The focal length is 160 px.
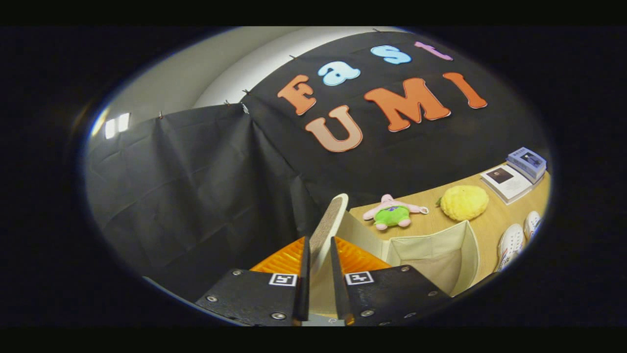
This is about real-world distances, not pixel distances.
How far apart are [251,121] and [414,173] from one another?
1.062 meters

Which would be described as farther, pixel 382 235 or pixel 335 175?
pixel 335 175

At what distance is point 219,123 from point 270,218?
0.706m

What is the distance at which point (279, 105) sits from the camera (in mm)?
945

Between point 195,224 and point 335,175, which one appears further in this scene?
point 335,175

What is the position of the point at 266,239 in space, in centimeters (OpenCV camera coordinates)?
(-28.4, 35.3, 80.0)

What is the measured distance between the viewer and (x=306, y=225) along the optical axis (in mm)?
1036

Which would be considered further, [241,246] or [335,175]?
[335,175]

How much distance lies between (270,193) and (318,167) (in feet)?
1.202

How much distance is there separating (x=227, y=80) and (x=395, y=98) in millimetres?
1044

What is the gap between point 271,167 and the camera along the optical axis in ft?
3.226

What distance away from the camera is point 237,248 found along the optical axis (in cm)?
64.9

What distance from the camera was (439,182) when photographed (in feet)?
2.240

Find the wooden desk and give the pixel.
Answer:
[490, 222]

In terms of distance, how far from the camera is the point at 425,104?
0.562 meters

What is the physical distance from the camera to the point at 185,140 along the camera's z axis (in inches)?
21.64

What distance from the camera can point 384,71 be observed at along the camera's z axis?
0.578 m

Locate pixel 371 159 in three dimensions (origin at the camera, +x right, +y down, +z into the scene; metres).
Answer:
(0.297, -0.151, 0.844)
